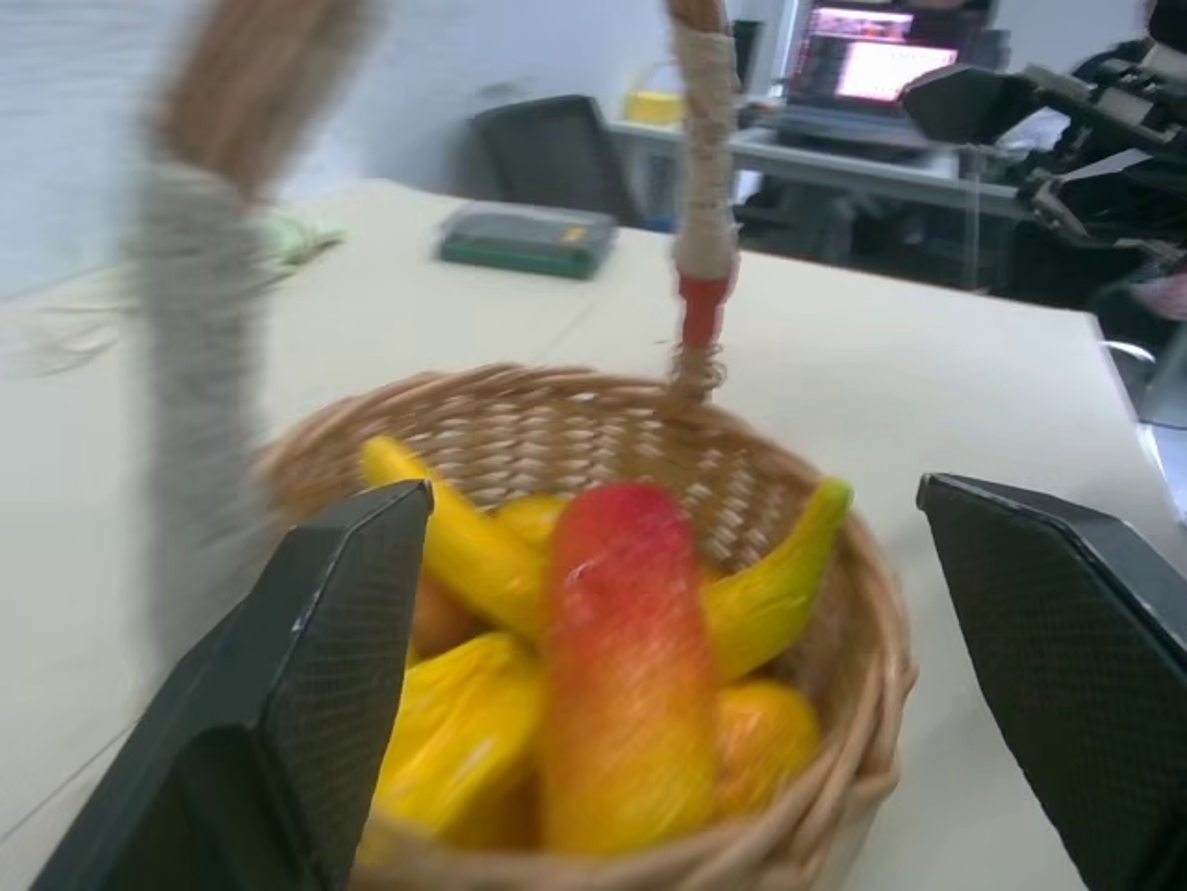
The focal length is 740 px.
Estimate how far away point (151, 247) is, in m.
0.121
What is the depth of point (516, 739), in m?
0.177
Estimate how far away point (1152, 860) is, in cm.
6.2
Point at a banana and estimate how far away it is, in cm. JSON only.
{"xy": [457, 548], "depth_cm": 23.0}
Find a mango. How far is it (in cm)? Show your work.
Pixel: (627, 669)
Edges: (543, 669), (714, 671)
Apparent size = sqrt((714 - 543)**2 + (671 - 669)**2) = 171 px
Physical size ~ 4.3 cm
Distance = focal length * physical size / apparent size = 740 * 4.3 / 171 = 18.6 cm
